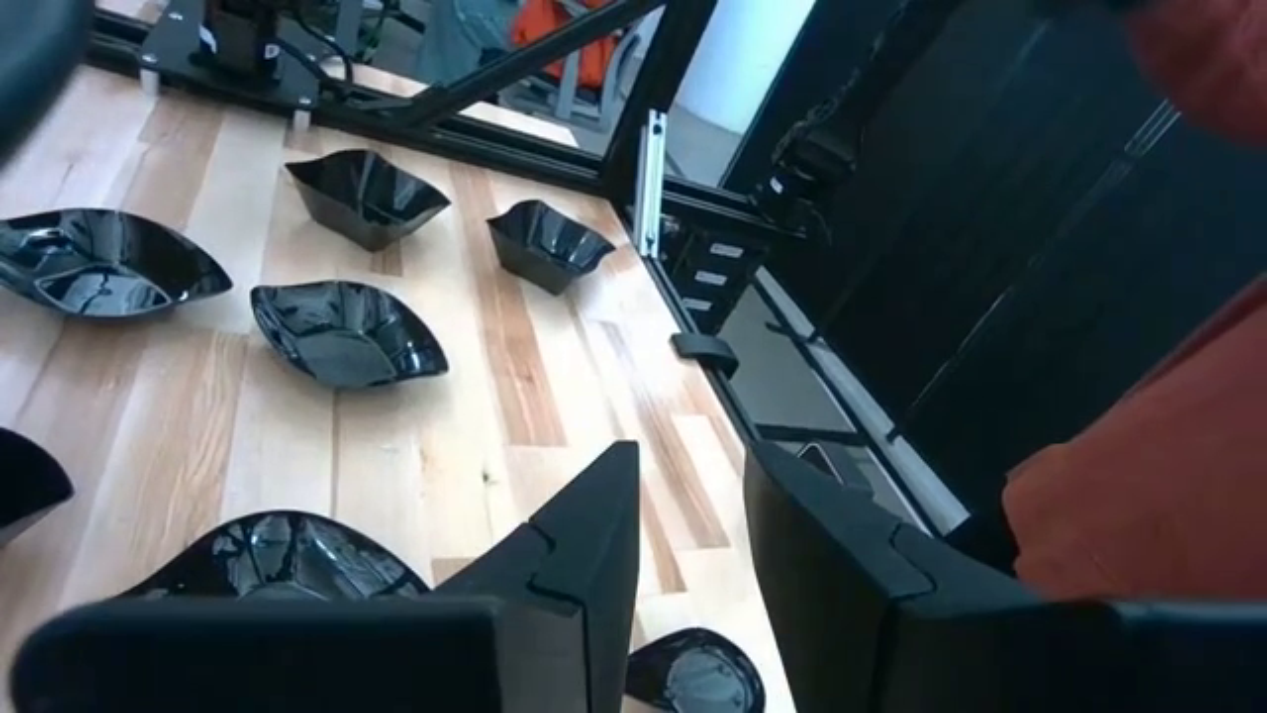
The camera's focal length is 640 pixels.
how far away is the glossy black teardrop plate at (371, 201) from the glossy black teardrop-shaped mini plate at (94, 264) 192 mm
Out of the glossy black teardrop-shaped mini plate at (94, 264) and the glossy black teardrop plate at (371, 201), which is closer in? the glossy black teardrop-shaped mini plate
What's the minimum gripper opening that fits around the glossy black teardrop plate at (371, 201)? 92 mm
